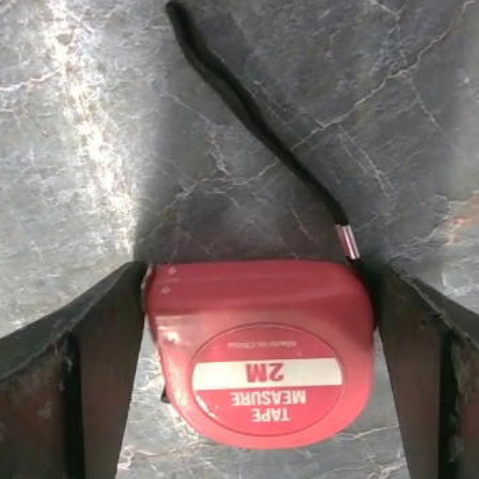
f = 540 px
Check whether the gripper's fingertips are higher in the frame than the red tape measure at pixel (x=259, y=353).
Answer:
yes
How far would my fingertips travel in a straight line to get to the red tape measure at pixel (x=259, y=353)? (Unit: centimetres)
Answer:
2.2cm
